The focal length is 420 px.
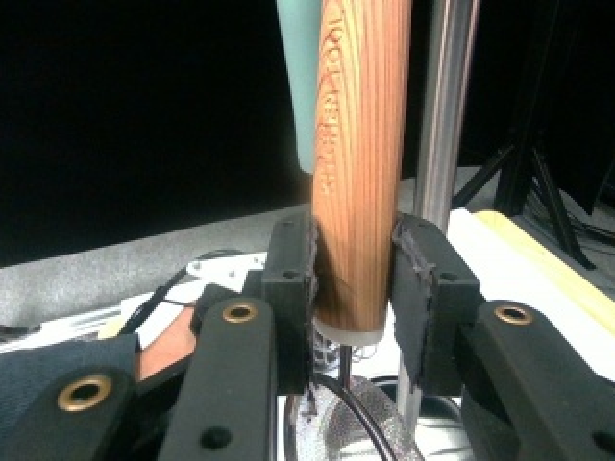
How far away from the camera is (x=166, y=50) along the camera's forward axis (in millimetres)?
1061

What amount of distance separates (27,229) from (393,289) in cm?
142.7

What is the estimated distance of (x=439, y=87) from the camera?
0.538ft

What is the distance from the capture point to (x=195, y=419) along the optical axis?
5.0 cm

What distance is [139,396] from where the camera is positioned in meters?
0.062

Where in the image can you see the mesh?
[356, 412]

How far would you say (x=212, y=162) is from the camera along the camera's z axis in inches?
50.46

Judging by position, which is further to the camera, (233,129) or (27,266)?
(27,266)

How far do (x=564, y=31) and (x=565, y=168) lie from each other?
1.407 ft

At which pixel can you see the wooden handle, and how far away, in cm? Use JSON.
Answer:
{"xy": [356, 164], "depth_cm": 9.3}

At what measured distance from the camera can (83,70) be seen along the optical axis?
1.034 meters

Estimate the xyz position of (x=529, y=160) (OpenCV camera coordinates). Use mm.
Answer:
(778, -246, 1453)

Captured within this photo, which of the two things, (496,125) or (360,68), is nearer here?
(360,68)

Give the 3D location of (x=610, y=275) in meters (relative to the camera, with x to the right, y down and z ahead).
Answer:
(0.976, 0.146, 1.331)

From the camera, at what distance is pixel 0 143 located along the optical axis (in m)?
1.083

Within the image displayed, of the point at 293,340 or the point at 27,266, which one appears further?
the point at 27,266

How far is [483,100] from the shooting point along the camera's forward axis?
1.374 m

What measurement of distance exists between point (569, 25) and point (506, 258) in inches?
39.80

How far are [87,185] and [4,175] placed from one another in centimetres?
20.1
